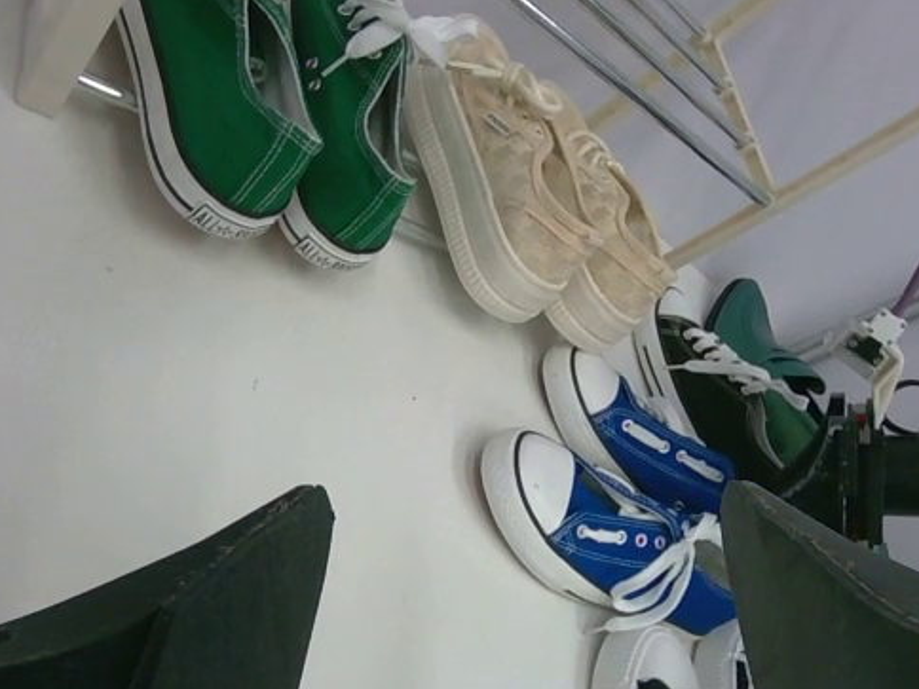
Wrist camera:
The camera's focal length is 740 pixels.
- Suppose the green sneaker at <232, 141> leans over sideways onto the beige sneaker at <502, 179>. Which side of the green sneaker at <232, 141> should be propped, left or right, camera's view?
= right
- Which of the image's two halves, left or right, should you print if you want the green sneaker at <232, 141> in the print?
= left
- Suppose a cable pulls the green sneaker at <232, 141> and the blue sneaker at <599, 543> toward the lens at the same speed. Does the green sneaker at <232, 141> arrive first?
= yes
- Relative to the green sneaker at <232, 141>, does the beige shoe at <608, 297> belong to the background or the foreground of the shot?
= the background
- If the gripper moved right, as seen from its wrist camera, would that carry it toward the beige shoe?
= yes
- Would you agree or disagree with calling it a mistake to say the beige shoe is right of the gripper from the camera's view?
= disagree
